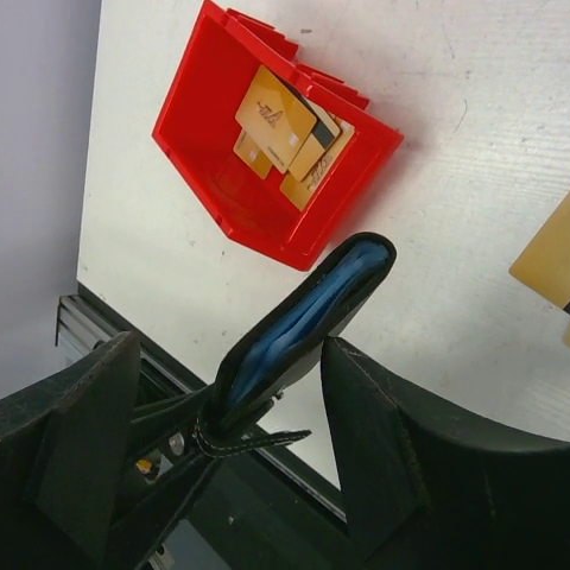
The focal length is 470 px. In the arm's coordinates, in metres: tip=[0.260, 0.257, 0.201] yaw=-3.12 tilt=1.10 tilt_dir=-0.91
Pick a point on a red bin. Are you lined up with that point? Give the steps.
Red bin: at (197, 130)
Going straight down, the gripper lands at: (486, 299)
Gap right in the picture: about -0.231 m
Gap up in the picture: about 0.135 m
Picture right, in the arm's axes = (cos(yaw), sin(yaw)) = (cos(-3.12), sin(-3.12)) = (-1.000, -0.022)
Picture up, in the arm's axes = (-sin(yaw), cos(yaw)) = (0.022, -1.000)
Move = gap right * picture right + gap up * picture up = -0.231 * (-1.000, -0.022) + 0.135 * (0.022, -1.000) = (0.234, -0.130) m
Goal = tip + move = (0.260, 0.257) + (0.234, -0.130) = (0.494, 0.127) m
Length of the move = sqrt(0.234^2 + (-0.130)^2) = 0.268 m
Lined up (within 0.02 m)? 0.268 >= 0.02, so no
